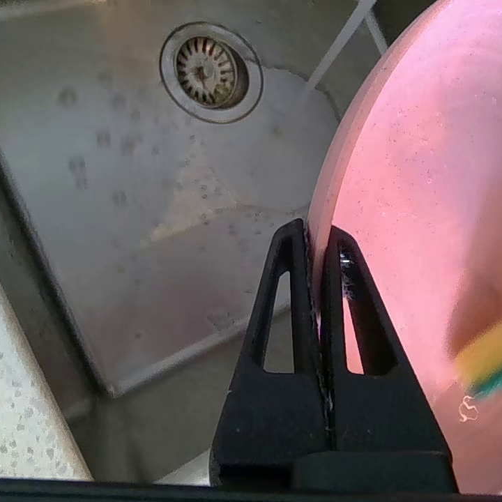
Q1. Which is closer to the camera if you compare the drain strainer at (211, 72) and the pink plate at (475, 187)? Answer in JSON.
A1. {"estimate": "pink plate"}

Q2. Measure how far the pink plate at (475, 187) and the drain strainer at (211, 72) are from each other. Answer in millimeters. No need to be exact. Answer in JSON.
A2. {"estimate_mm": 365}

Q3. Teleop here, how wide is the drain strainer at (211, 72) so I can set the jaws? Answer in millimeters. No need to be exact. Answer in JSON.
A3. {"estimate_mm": 109}

